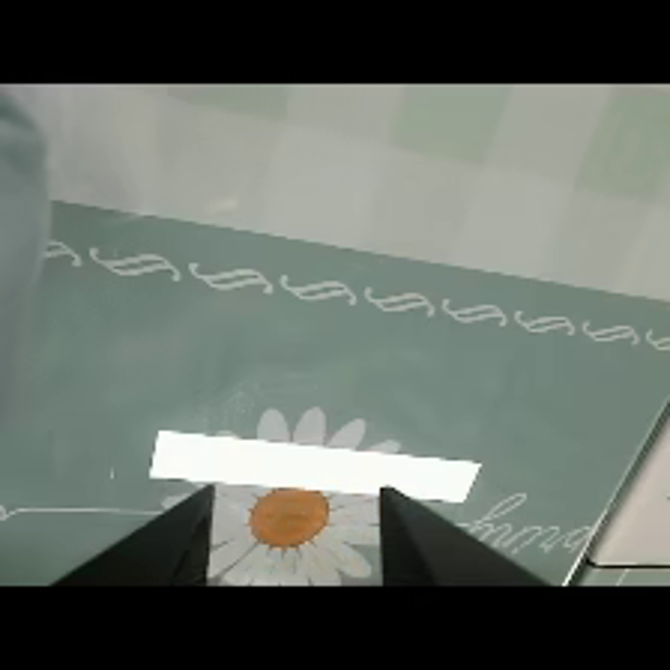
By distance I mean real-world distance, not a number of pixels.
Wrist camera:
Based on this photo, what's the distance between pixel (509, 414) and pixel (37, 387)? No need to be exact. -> About 23 centimeters apart.
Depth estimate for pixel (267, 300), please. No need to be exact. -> Looks like 29 centimeters.
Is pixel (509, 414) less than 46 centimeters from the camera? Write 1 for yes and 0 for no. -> 1
